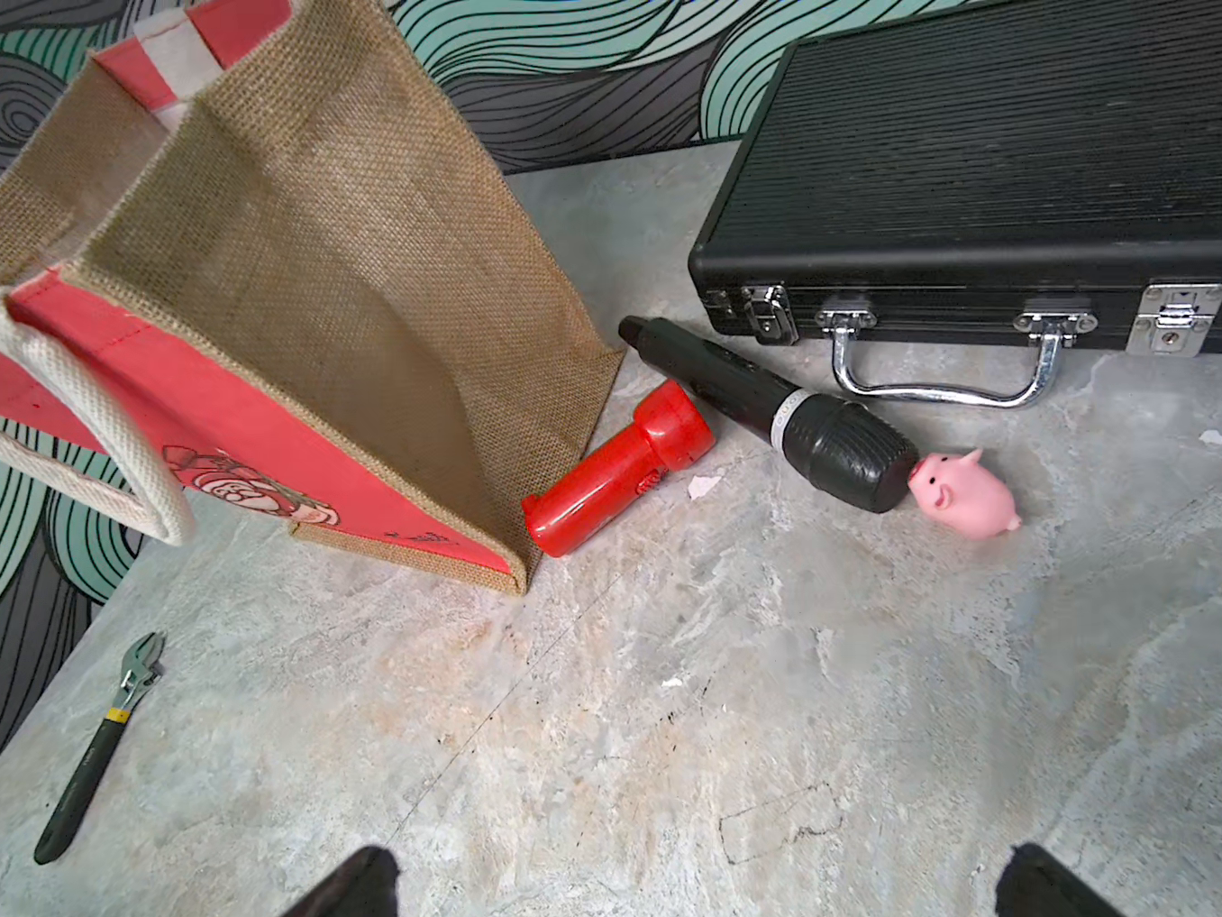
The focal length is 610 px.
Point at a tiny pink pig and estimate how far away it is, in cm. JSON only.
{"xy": [959, 493], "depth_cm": 27.4}
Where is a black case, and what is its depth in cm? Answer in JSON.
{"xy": [1001, 160], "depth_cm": 31.2}
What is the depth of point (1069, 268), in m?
0.274
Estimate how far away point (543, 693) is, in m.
0.344
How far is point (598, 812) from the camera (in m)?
0.303
